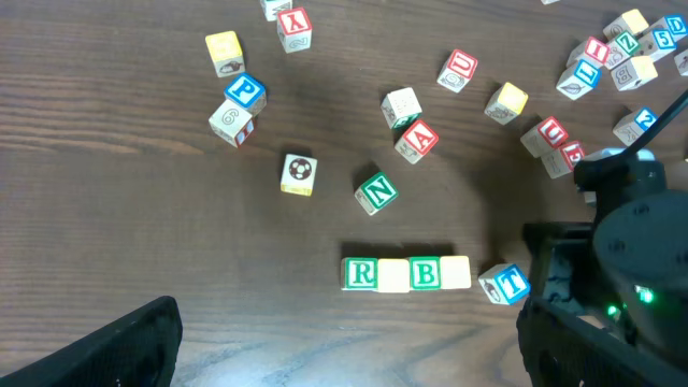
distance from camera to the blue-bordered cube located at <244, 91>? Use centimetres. 33.9
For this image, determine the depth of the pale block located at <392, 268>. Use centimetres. 32.2
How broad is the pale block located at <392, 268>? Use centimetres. 3.0
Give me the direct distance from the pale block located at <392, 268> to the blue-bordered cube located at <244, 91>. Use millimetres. 220
